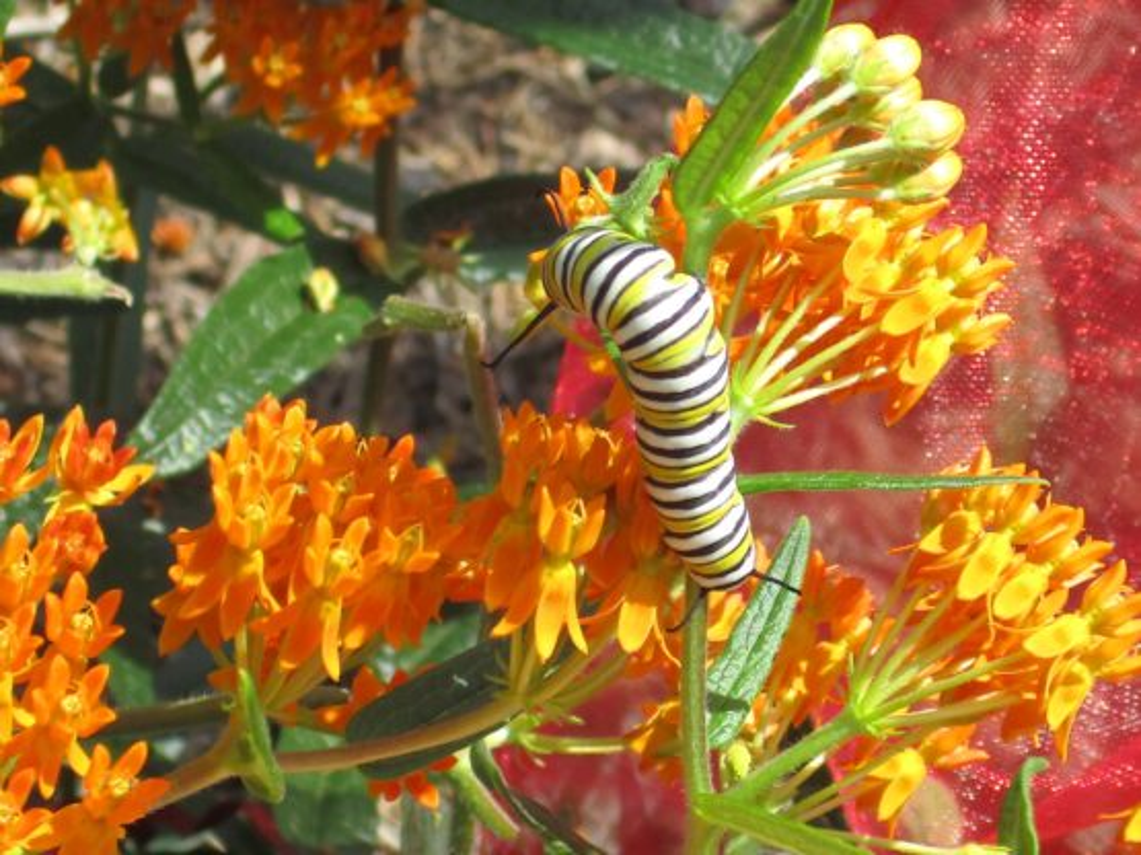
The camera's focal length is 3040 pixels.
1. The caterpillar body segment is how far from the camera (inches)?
about 11.7 inches
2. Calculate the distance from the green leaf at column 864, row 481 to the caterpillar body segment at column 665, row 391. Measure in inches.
about 1.2 inches
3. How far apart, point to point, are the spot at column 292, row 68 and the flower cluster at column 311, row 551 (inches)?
about 6.4 inches
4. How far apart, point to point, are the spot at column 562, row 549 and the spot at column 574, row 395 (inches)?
about 2.9 inches
